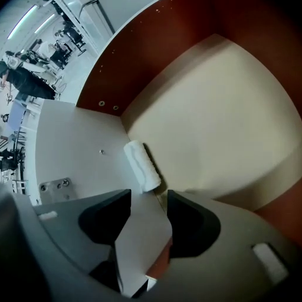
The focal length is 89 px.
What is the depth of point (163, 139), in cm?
14.1
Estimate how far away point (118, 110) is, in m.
0.18
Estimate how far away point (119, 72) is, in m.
0.11
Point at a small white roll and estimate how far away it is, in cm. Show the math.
Position in the image: (142, 166)
Endpoints: (131, 141), (153, 189)
Apparent size = √((153 - 131)² + (189 - 141)²) = 53 px
Real size ≈ 8.1 cm
Depth = focal length · real size / apparent size = 89 · 8.1 / 53 = 13.6 cm
